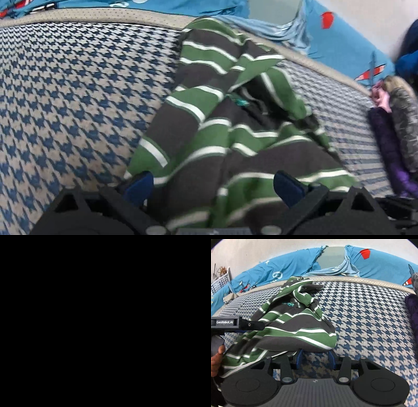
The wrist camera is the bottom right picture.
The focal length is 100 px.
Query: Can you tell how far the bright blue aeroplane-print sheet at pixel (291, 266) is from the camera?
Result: 41.5 cm
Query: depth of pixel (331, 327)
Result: 18.9 cm
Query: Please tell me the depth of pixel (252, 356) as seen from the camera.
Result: 16.9 cm
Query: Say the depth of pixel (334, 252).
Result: 33.0 cm
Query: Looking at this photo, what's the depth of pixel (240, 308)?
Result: 40.7 cm
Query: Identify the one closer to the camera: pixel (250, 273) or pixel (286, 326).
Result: Pixel (286, 326)
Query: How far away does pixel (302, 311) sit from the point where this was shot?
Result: 25.2 cm
